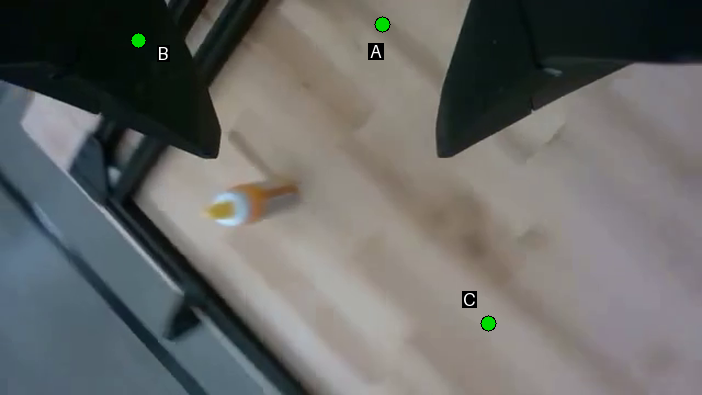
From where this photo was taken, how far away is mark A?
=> about 32.1cm
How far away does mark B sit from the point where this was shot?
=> about 7.8cm
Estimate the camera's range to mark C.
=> about 33.4cm
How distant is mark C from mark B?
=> about 34.5cm
